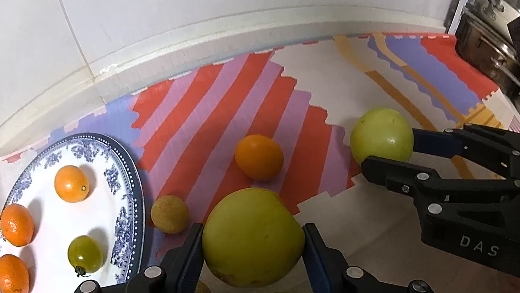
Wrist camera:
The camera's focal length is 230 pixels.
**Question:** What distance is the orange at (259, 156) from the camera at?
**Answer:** ~6.2 inches

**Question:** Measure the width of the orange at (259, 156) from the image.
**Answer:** ~1.3 inches

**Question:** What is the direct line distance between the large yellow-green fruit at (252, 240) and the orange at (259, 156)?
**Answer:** ~3.0 inches

